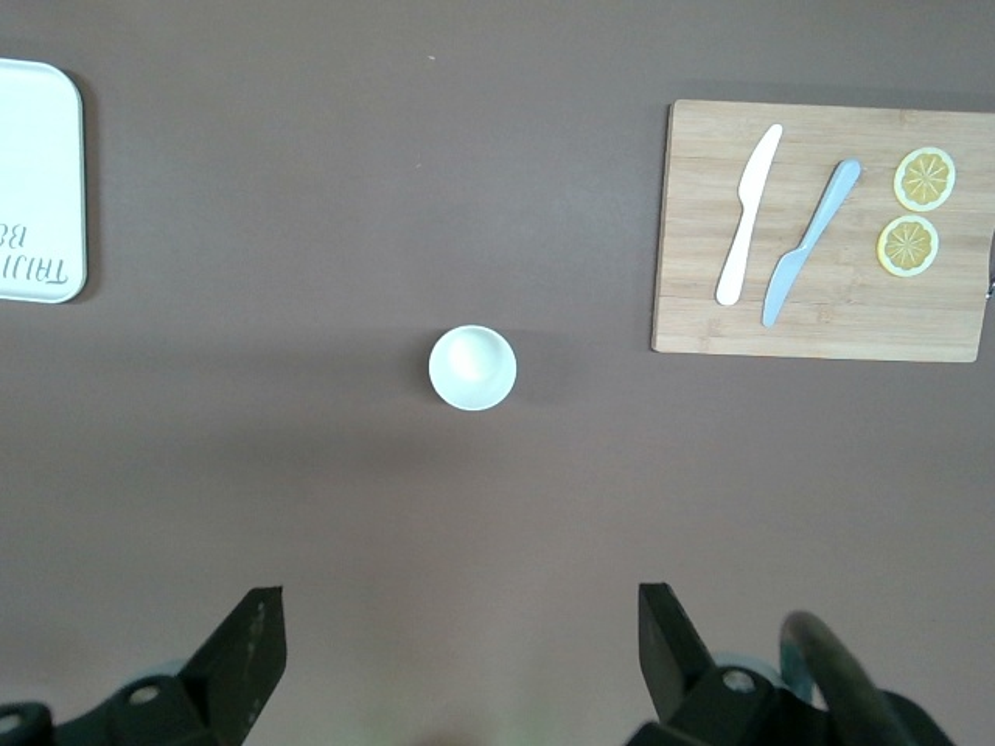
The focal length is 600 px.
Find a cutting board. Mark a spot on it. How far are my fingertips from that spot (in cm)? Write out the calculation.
Where the fingertips would meet: at (461, 594), depth: about 16.4 cm
Cutting board: at (848, 310), depth: about 60.0 cm
Ahead = object depth - fingertip depth = 60.0 - 16.4 = 43.6 cm
Right of the fingertips: about 35.9 cm
Down from the fingertips: about -12.5 cm
Distance = sqrt(ahead^2 + right^2 + down^2) = sqrt(43.6^2 + 35.9^2 + (-12.5)^2) = 57.8 cm
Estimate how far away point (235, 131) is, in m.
0.571
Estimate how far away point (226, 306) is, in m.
0.599
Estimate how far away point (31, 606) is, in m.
0.651
